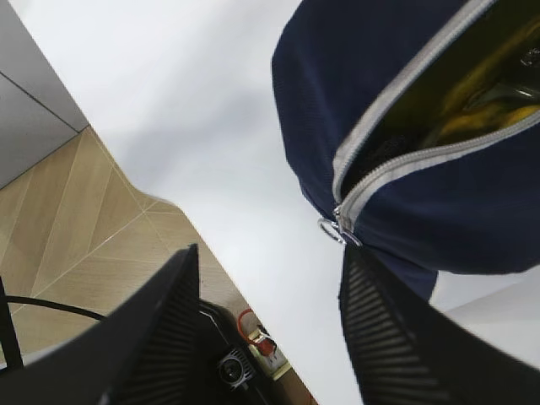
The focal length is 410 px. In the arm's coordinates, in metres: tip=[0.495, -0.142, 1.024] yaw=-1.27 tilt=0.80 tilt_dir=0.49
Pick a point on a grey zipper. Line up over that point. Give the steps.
Grey zipper: at (407, 164)
Spot straight below the gripper: (316, 316)
Gap right in the image: about 0.048 m
Gap up in the image: about 0.041 m
Image right, in the arm's axes = (cos(yaw), sin(yaw)) = (cos(-1.27), sin(-1.27)) = (0.296, -0.955)
Image up, in the arm's axes = (-sin(yaw), cos(yaw)) = (0.955, 0.296)
Move = gap right * image right + gap up * image up = 0.048 * (0.296, -0.955) + 0.041 * (0.955, 0.296) = (0.053, -0.034) m
Target = tip + move = (0.495, -0.142) + (0.053, -0.034) = (0.548, -0.176) m
Length of the move = sqrt(0.053^2 + (-0.034)^2) = 0.063 m
Lined up already (within 0.02 m)? 0.063 >= 0.02, so no
